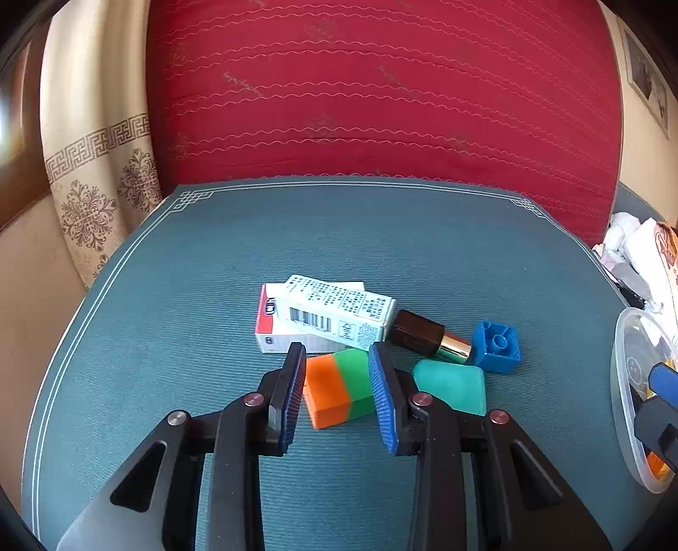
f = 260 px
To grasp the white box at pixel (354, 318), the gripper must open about 3.1 centimetres.
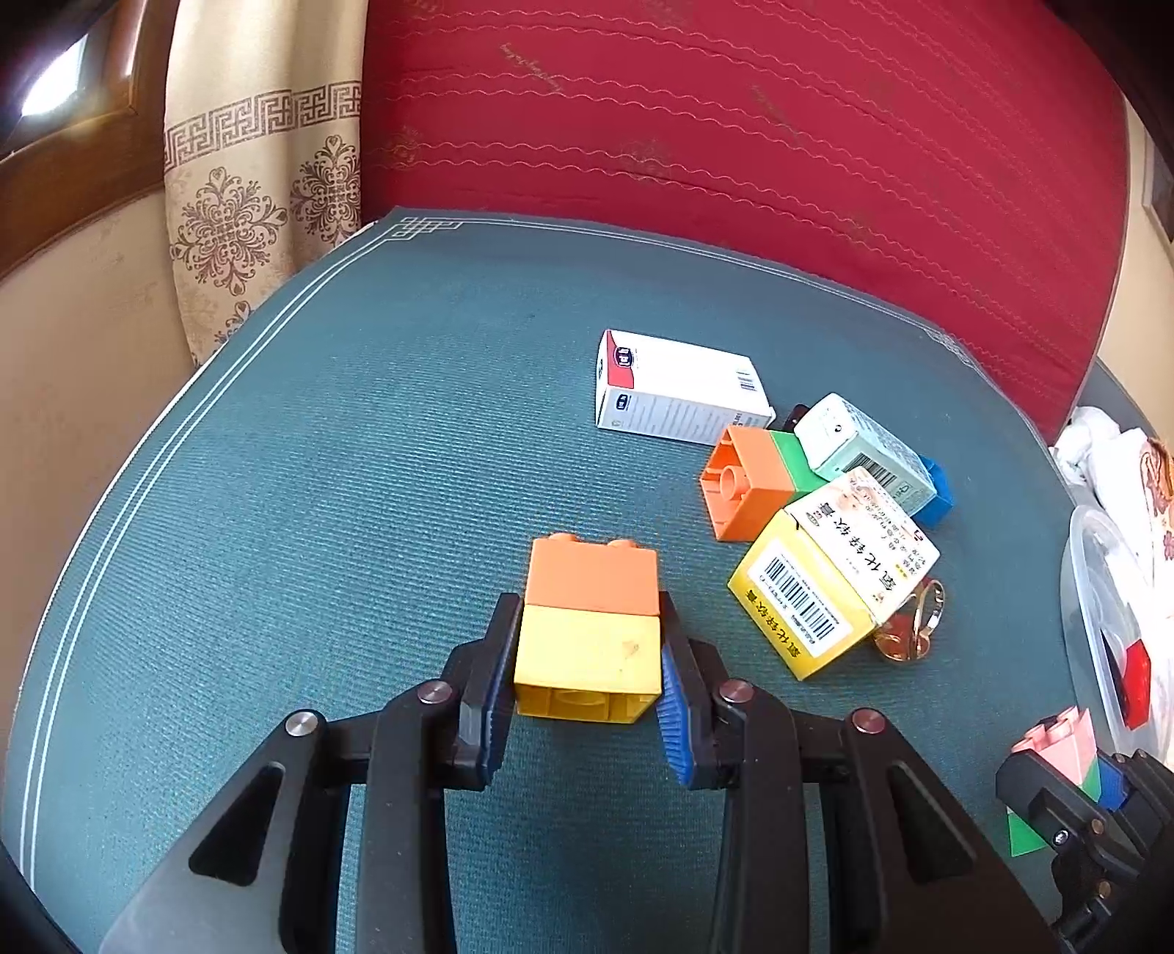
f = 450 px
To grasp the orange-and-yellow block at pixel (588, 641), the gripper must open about 3.0 centimetres.
